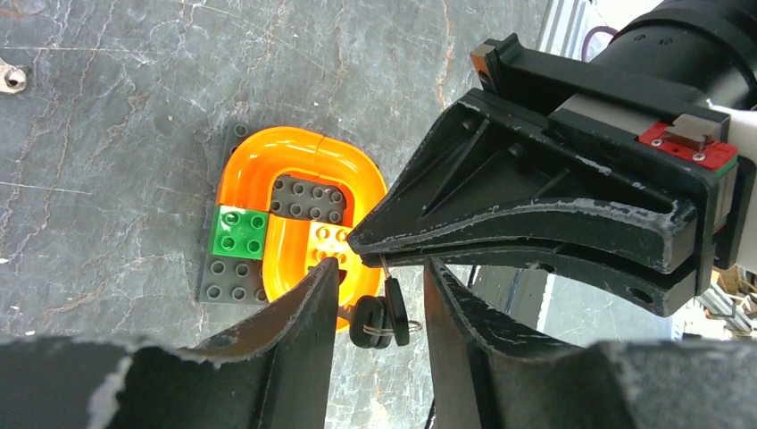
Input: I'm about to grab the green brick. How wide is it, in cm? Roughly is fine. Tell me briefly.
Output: That'd be about 3cm.
